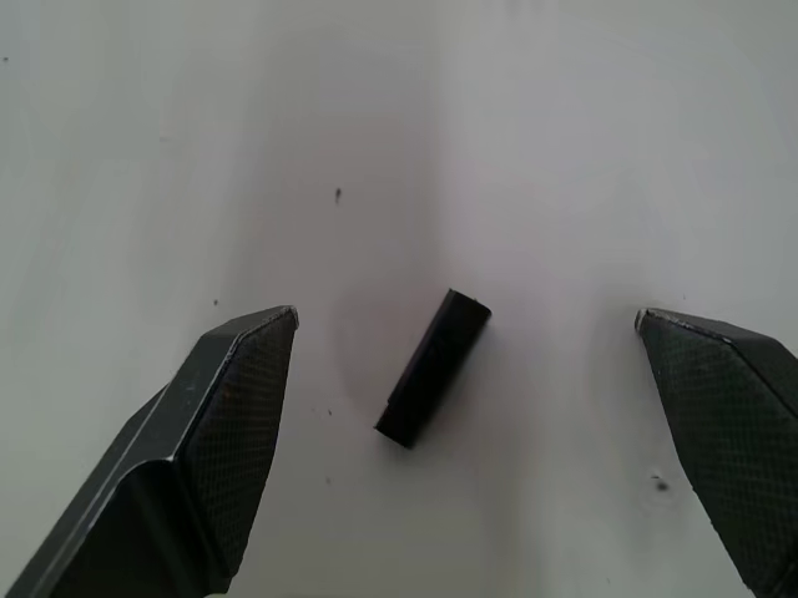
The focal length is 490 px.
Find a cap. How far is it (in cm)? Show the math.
Position in the image: (433, 369)
Endpoints: (392, 440), (471, 299)
Size in the image = sqrt((471 - 392)^2 + (440 - 299)^2) = 162 px
Actual size ≈ 3.5 cm
Depth = focal length * actual size / size in the image = 490 * 3.5 / 162 = 10.6 cm
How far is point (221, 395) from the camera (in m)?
0.067
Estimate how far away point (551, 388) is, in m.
0.106
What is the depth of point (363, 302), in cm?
11.3
